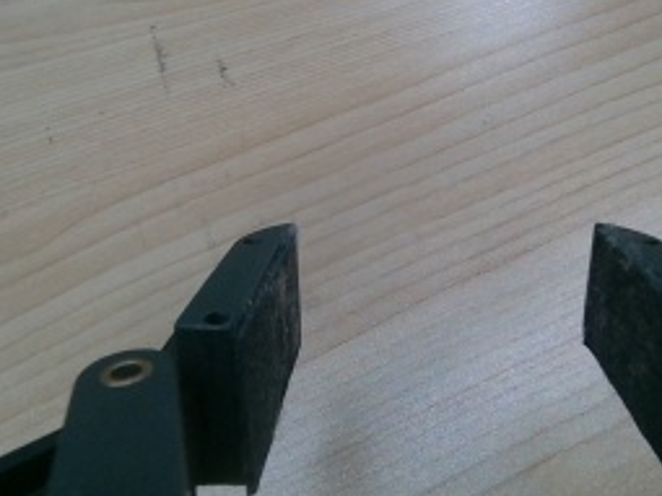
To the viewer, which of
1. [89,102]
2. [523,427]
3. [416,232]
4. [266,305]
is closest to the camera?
[266,305]

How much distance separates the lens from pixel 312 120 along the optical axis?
190 mm

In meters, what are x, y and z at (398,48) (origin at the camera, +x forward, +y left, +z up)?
(0.203, -0.025, 0.073)

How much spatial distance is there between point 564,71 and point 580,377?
108 millimetres

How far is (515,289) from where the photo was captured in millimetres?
148

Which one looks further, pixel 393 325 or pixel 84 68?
pixel 84 68

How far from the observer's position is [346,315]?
15.2 centimetres

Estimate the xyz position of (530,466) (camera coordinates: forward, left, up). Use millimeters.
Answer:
(126, -46, -50)

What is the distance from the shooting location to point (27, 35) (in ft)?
0.766

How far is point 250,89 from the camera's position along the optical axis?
202mm

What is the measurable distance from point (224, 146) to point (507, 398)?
0.387 feet

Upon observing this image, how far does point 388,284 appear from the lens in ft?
0.509

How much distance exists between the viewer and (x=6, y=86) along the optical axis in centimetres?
21.9

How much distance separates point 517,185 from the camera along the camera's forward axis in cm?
16.5

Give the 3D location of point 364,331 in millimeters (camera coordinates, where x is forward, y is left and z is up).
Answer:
(149, -9, -22)

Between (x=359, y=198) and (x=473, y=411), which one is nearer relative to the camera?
(x=473, y=411)

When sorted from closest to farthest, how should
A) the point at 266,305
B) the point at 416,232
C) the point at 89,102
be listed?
1. the point at 266,305
2. the point at 416,232
3. the point at 89,102

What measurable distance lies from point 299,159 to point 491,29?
0.291ft

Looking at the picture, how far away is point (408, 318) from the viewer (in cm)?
14.9

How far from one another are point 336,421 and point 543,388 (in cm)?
5.1

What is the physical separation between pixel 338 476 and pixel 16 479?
3.18 inches

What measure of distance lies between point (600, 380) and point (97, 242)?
147 millimetres
